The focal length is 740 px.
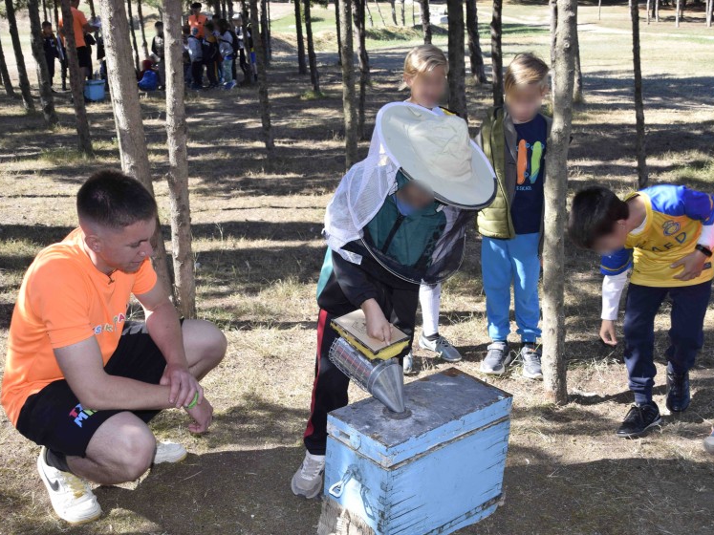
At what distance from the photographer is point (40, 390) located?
336 cm

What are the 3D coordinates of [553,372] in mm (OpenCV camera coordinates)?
(1145, 609, 4338)

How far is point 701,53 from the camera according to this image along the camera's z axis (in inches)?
1055

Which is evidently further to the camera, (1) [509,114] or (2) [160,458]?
(1) [509,114]

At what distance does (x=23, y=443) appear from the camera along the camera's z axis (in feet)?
13.2

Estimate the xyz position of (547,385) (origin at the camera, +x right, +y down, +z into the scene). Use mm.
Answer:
(1125, 698, 4412)

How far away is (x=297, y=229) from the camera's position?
25.8 ft

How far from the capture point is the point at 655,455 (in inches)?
155

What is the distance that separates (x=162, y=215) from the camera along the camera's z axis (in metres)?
8.23

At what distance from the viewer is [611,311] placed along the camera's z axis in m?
4.14

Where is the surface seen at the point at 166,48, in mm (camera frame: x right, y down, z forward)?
(-1270, -1464, 4954)

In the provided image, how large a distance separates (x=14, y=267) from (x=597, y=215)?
525 cm

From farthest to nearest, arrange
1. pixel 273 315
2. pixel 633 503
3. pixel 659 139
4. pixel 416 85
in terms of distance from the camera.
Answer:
pixel 659 139
pixel 273 315
pixel 416 85
pixel 633 503

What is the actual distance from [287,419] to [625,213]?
85.7 inches

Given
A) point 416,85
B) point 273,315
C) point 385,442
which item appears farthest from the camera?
point 273,315

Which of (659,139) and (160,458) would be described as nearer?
(160,458)

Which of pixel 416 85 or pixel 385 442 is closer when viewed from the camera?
pixel 385 442

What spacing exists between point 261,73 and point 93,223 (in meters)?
7.24

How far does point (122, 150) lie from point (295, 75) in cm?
1793

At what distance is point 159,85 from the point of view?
62.9ft

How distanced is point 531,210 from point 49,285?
2.91 meters

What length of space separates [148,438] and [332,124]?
1105cm

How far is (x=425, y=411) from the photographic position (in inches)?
126
